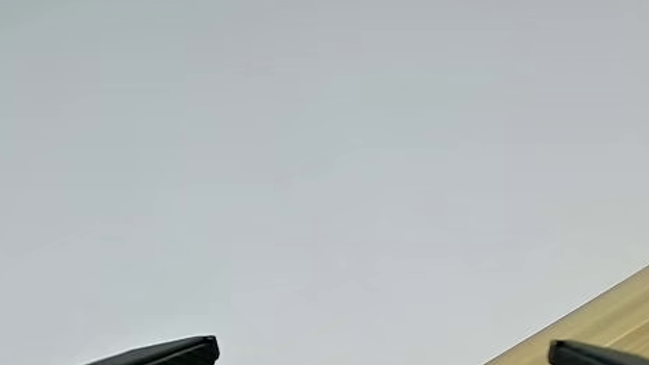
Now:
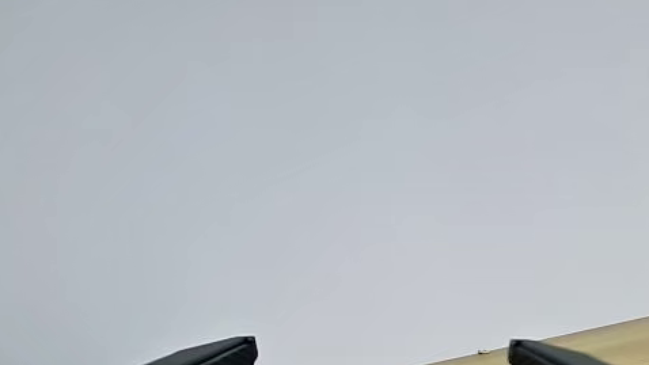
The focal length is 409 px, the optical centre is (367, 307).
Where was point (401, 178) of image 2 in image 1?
[258, 279]
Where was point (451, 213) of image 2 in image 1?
[316, 298]
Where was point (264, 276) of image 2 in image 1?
out of view
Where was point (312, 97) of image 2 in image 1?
[147, 227]
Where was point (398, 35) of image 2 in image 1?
[216, 155]
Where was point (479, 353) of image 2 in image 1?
out of view
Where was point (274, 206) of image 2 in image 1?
[136, 341]
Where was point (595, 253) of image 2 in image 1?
[454, 297]
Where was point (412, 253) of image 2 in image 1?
[291, 345]
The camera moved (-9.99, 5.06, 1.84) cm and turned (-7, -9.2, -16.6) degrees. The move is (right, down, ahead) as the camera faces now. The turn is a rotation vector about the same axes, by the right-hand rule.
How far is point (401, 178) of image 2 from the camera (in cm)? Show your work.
Match in image 1: (258, 279)
Lens distortion: small
With the camera's turn undone = (258, 279) rotated by (7, 9.2, 16.6) degrees = (343, 210)
Parallax in x = 343 − 401 = -58 px
Pixels from centre = 343 − 367 = -24 px
Depth = (focal length × move right − pixels from centre × move ahead) ÷ parallax = (409 × (-9.99) − (-24) × 1.84) ÷ (-58) = (-4085.91 − (-44.16)) ÷ (-58) = -4041.75 ÷ (-58) = 69.7 cm
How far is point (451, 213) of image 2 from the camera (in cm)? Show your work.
Match in image 1: (316, 298)
Lens distortion: small
With the camera's turn undone = (316, 298) rotated by (7, 9.2, 16.6) degrees = (393, 244)
Parallax in x = 393 − 451 = -58 px
Pixels from centre = 393 − 367 = 26 px
Depth = (focal length × move right − pixels from centre × move ahead) ÷ parallax = (409 × (-9.99) − 26 × 1.84) ÷ (-58) = (-4085.91 − 47.84) ÷ (-58) = -4133.75 ÷ (-58) = 71.3 cm
